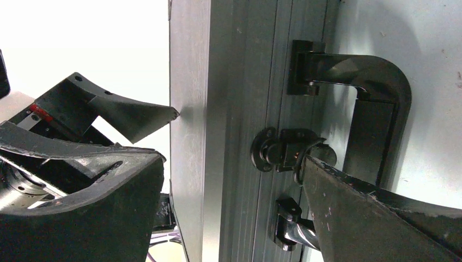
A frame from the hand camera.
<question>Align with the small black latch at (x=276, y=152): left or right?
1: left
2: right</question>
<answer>2</answer>
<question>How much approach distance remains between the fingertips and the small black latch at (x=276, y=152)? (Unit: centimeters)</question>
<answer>1.0 cm.</answer>
